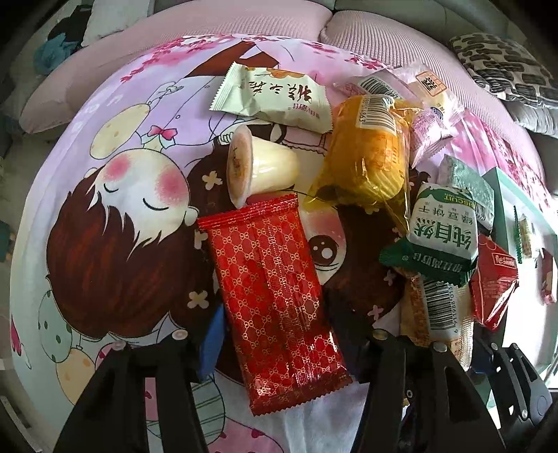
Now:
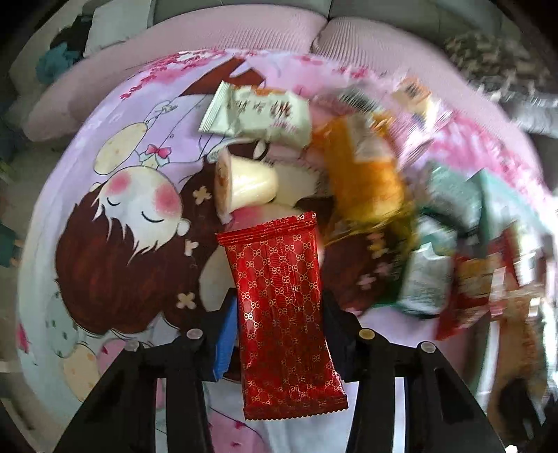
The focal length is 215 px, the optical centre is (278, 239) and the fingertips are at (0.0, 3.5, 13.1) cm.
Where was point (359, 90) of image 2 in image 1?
[377, 79]
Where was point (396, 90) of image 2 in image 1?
[412, 82]
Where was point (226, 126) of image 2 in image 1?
[240, 106]
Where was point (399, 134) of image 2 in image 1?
[419, 125]
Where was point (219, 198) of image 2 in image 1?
[232, 183]
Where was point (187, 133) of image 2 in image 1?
[195, 114]
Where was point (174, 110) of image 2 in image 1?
[180, 91]
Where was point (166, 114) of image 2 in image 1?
[171, 95]
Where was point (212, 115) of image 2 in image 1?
[224, 94]
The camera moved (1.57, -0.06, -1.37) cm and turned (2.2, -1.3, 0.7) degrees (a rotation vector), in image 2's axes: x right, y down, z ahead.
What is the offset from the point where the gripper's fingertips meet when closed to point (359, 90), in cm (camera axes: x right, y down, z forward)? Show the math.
Match in image 1: (377, 79)
Lens distortion: too large to triangulate
Depth: about 14.7 cm
Right of the camera: about 7.2 cm
Down from the camera: about -13.3 cm
From the fingertips = (right, down, depth) - fingertips = (7.2, -13.3, 14.7) - (0.0, 3.5, 13.1) = (7.2, -16.8, 1.6) cm
Between the fingers? no
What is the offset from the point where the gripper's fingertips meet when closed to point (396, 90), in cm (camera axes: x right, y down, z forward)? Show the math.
Match in image 1: (412, 82)
Lens distortion: too large to triangulate
Depth: about 15.4 cm
Right of the camera: about 12.0 cm
Down from the camera: about -15.2 cm
From the fingertips = (right, down, depth) - fingertips = (12.0, -15.2, 15.4) - (0.0, 3.5, 13.1) = (12.0, -18.7, 2.3) cm
Between the fingers? no
